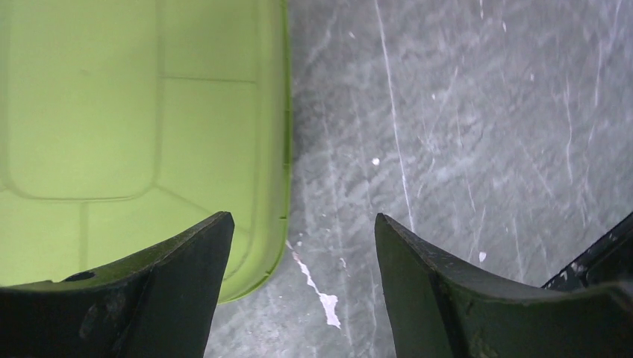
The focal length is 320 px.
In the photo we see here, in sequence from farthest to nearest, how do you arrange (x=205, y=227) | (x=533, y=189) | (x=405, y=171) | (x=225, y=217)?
(x=533, y=189), (x=405, y=171), (x=225, y=217), (x=205, y=227)

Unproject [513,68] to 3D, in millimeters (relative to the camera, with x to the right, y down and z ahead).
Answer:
(229, -131, 370)

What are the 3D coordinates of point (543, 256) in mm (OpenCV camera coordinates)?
(263, 87, 368)

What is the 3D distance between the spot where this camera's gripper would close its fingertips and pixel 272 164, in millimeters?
88

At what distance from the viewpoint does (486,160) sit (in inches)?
14.03

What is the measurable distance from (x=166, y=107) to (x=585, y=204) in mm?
465

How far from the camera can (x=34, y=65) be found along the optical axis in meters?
0.197

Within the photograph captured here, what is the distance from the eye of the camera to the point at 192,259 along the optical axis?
4.08 inches

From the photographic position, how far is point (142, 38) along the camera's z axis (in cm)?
21.0

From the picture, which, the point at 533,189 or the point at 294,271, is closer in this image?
the point at 294,271

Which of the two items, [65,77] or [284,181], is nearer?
[65,77]

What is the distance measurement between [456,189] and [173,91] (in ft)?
0.947

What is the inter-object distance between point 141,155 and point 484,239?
0.342 m

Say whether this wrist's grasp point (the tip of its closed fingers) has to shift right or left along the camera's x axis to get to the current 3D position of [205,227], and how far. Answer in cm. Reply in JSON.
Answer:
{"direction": "left", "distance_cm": 3.4}

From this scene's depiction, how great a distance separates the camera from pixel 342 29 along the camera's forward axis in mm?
325

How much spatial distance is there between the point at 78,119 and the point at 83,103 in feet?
0.036

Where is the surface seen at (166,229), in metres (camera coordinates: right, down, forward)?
(-0.097, 0.031, 0.208)

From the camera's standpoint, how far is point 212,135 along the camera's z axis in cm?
21.8

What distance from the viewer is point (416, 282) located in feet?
0.297

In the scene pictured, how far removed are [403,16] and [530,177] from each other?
0.232m

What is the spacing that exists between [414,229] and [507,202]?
4.68 inches

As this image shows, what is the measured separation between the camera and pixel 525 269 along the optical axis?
1.189 ft

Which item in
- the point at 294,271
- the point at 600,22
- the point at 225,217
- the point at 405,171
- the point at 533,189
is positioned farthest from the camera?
the point at 600,22

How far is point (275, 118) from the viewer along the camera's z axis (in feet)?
0.753

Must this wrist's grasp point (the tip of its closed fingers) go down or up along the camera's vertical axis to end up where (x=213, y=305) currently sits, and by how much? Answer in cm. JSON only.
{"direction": "down", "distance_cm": 3.2}

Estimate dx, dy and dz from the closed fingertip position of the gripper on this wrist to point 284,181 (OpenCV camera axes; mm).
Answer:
(-23, -17, 157)

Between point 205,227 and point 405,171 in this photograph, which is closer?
point 205,227
